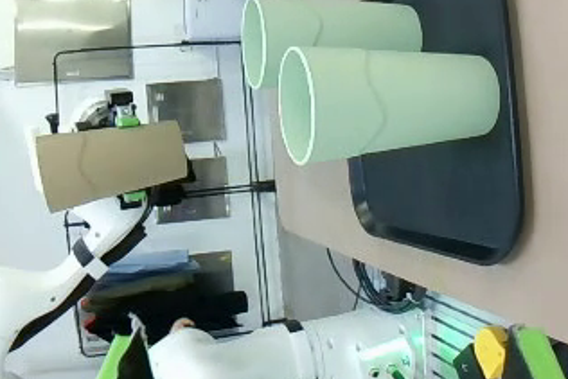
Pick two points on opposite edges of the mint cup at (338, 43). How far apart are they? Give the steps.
Real size ≈ 17.1 cm
Opposite edges: (241, 43), (421, 43)
Size in pixels = 421 - 241 = 180 px
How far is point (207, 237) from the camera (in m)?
4.26
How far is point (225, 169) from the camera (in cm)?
431.0
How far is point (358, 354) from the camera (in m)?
0.97
